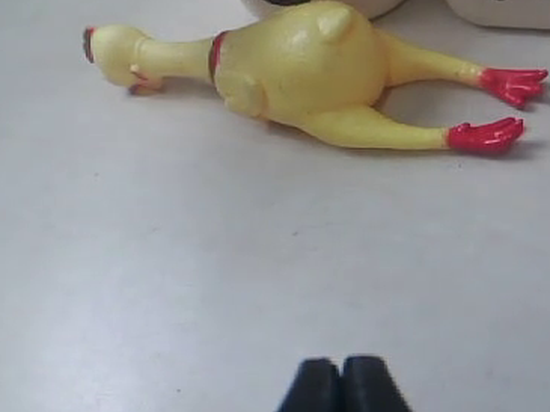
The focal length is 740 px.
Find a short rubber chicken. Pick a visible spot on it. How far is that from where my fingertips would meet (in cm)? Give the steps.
Where the fingertips would meet: pixel (337, 410), depth ≈ 12.0 cm
Short rubber chicken: pixel (311, 67), depth ≈ 45.7 cm
Ahead = object depth - fingertip depth = 45.7 - 12.0 = 33.7 cm
Right of the fingertips ≈ -1.8 cm
Down from the fingertips ≈ -12.2 cm
Total distance = √(ahead² + right² + down²) = √(33.7² + (-1.8)² + (-12.2)²) = 35.9 cm
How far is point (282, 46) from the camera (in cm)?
47.4
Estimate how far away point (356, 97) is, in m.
0.47
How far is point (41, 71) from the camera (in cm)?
70.0
